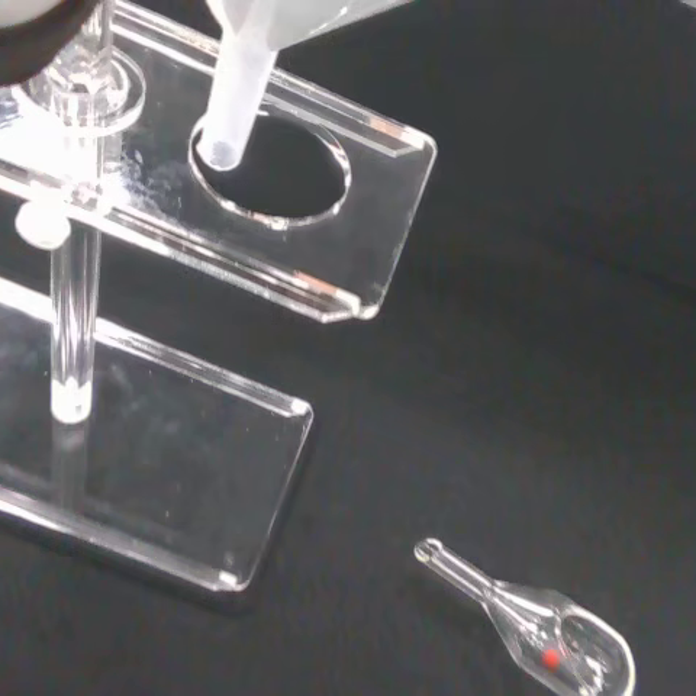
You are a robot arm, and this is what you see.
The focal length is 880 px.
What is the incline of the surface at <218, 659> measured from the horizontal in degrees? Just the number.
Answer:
0
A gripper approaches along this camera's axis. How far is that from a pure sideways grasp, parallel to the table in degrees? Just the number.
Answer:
53
